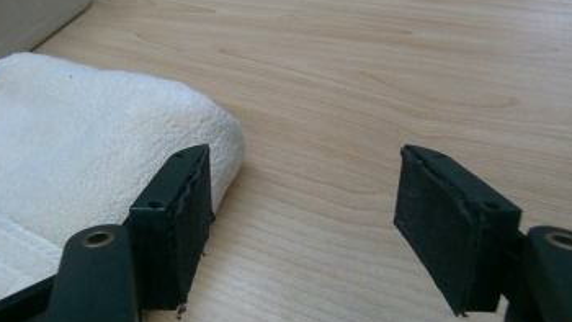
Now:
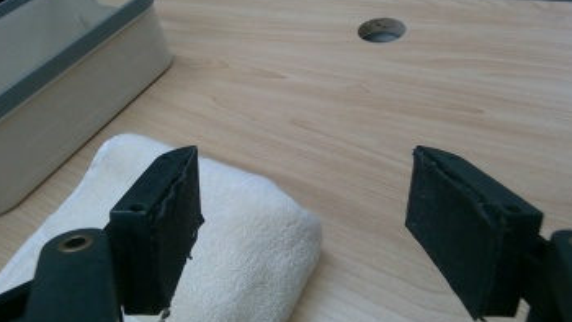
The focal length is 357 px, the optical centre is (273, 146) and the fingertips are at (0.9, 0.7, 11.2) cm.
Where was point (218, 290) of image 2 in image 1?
[118, 187]
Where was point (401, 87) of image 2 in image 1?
[333, 15]
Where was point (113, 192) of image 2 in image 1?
[7, 111]
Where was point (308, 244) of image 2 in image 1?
[225, 144]
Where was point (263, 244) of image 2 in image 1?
[173, 141]
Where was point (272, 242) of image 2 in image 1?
[183, 139]
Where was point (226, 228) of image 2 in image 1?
[130, 125]
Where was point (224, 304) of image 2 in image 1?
[125, 201]
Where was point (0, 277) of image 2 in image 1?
out of view
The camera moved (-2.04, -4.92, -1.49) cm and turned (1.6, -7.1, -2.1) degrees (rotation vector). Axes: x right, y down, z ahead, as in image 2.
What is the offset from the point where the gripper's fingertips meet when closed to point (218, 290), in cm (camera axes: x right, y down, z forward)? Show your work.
Match in image 1: (118, 187)
Lens distortion: small
Corrected for the turn = (118, 187) rotated by (-1.6, 7.1, 2.1) degrees = (166, 190)
Parallax in y = 190 - 290 = -100 px
Pixels from centre = 190 - 146 = 44 px
Depth = (focal length · move down - pixels from centre · move ahead) / parallax = (357 · (-4.92) - 44 · (-1.49)) / (-100) = (-1756.44 - (-65.56)) / (-100) = -1690.88 / (-100) = 16.9 cm
Right of the camera = (x - centre x) · depth / focal length = (218 - 273) · 16.9 / 357 = -2.6 cm
Down from the camera = (y - centre y) · depth / focal length = (290 - 146) · 16.9 / 357 = 6.8 cm
Offset = (right, down, depth) - fingertips = (-2.6, 6.8, 16.9) - (0.9, 0.7, 11.2) = (-3.5, 6.1, 5.7) cm
Between the fingers? no
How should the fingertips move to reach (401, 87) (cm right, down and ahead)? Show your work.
Match in image 1: (333, 15)
Lens distortion: small
Corrected for the turn = (333, 15) rotated by (-1.6, 7.1, 2.1) degrees = (384, 26)
Parallax in y = 26 - 87 = -61 px
Pixels from centre = 26 - 146 = -120 px
Depth = (focal length · move down - pixels from centre · move ahead) / parallax = (357 · (-4.92) - (-120) · (-1.49)) / (-61) = (-1756.44 - 178.8) / (-61) = -1935.24 / (-61) = 31.7 cm
Right of the camera = (x - centre x) · depth / focal length = (401 - 273) · 31.7 / 357 = 11.4 cm
Down from the camera = (y - centre y) · depth / focal length = (87 - 146) · 31.7 / 357 = -5.2 cm
Offset = (right, down, depth) - fingertips = (11.4, -5.2, 31.7) - (0.9, 0.7, 11.2) = (10.5, -5.9, 20.5) cm
Between the fingers? no
